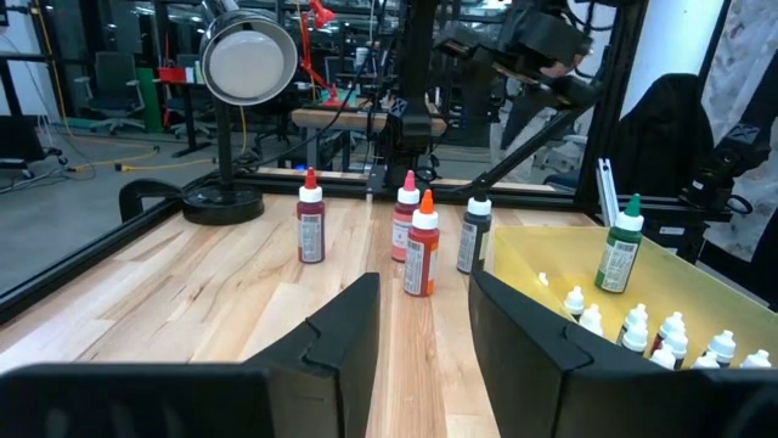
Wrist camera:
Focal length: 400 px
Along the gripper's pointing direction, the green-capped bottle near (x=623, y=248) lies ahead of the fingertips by 0.33 m.
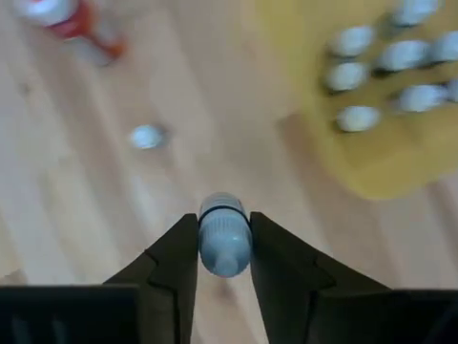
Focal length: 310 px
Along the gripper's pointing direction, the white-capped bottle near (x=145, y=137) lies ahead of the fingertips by 0.13 m.
